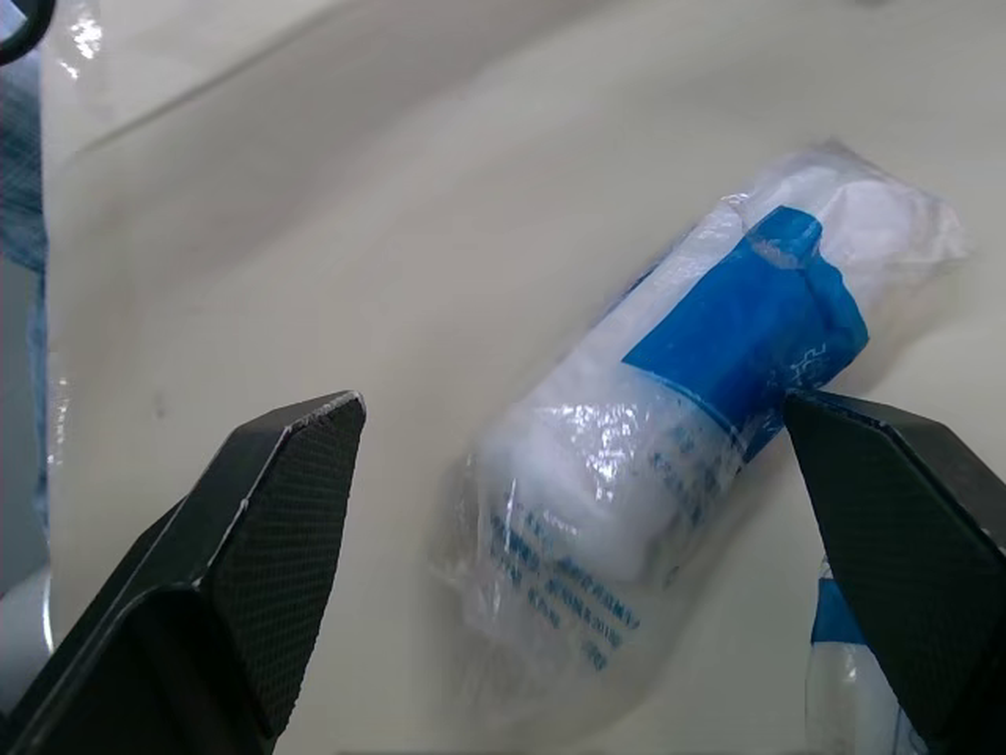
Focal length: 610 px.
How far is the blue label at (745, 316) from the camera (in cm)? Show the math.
Actual size: about 2.8 cm
Opposite edges: (704, 276), (815, 386)
Size in pixels = sqrt((815 - 704)^2 + (386 - 276)^2) = 156 px
Distance = focal length * actual size / size in pixels = 610 * 2.8 / 156 = 10.9 cm
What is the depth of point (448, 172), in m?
0.163
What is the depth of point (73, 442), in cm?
15.6
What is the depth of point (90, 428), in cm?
15.6
